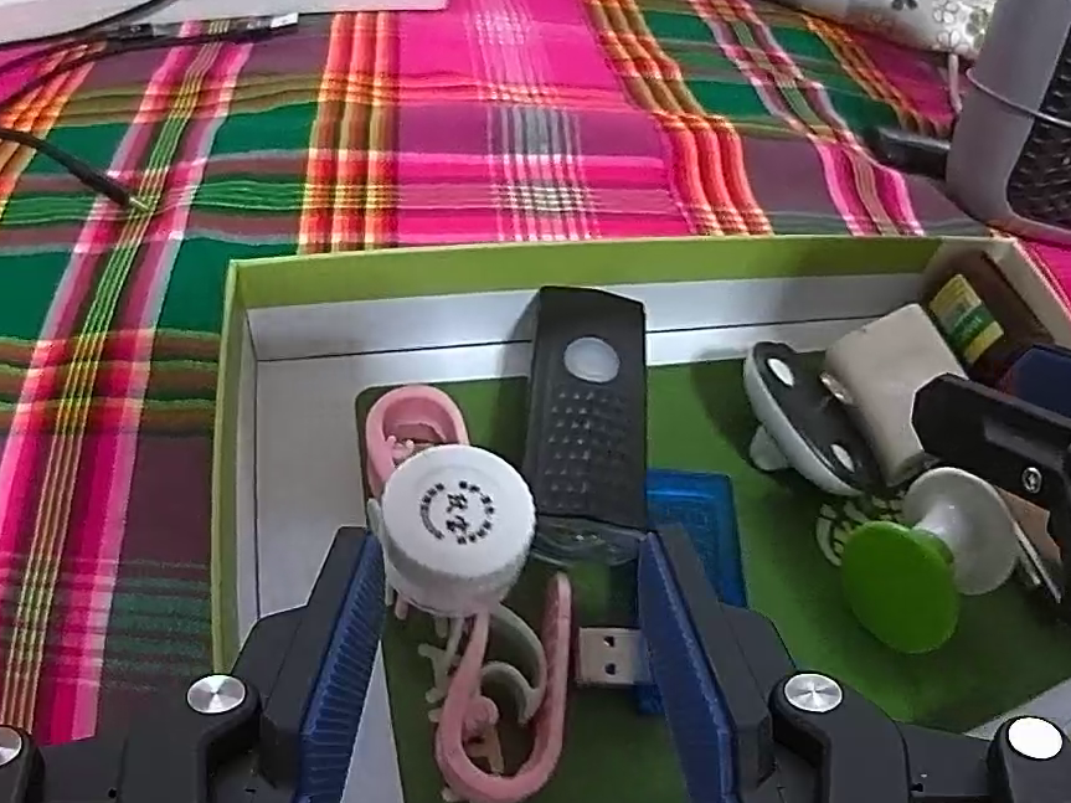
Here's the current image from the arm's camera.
5 cm of clearance, enough for the white ribbed cap at (457, 519)?
yes
The white ribbed cap at (457, 519) and the black perforated remote-like bar at (585, 401): which one is nearer to the camera?
the white ribbed cap
What distance is the pink plastic hook at (453, 735) from the camera at, in centimetres?
approximately 11.9 cm
